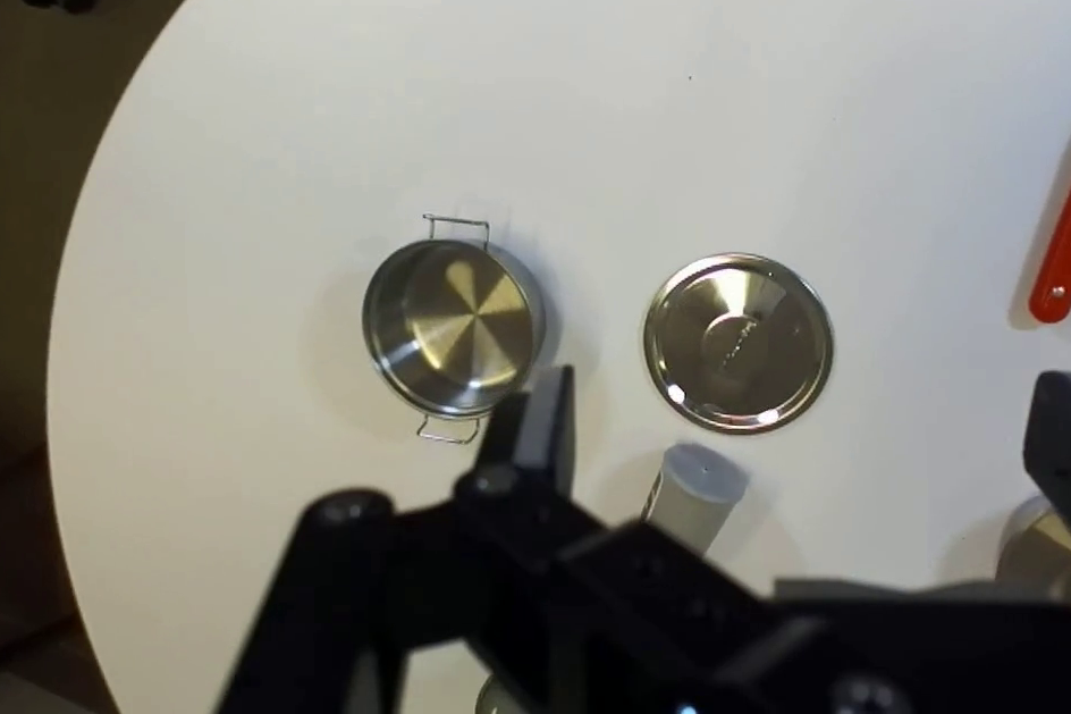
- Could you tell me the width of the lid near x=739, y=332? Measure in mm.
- ~100 mm
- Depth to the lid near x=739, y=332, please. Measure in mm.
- ~440 mm
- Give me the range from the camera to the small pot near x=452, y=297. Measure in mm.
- ~467 mm
